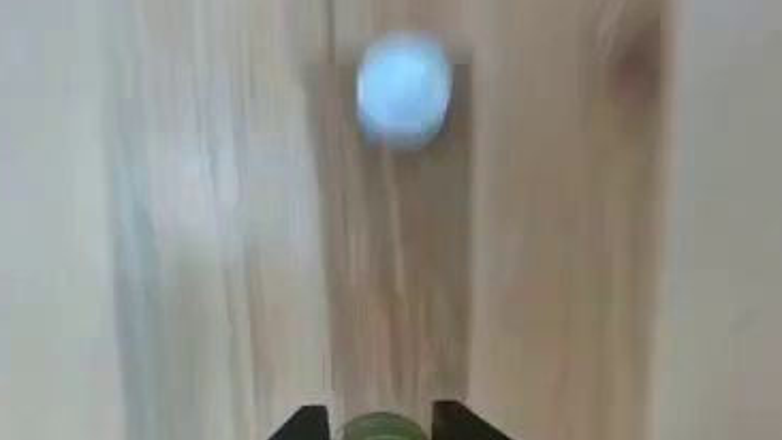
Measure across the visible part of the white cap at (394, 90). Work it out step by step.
Physical size ~ 1.7 cm
Edges: (357, 90), (451, 90)
Size in the image = 451 - 357 = 94 px
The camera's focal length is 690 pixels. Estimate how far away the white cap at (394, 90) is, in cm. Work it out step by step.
Depth = focal length * physical size / size in the image = 690 * 1.7 / 94 = 12.5 cm
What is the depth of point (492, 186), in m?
0.162
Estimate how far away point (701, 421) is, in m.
0.168
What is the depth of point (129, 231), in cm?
16.7
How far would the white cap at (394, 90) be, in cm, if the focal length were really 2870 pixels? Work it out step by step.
Depth = focal length * physical size / size in the image = 2870 * 1.7 / 94 = 51.9 cm
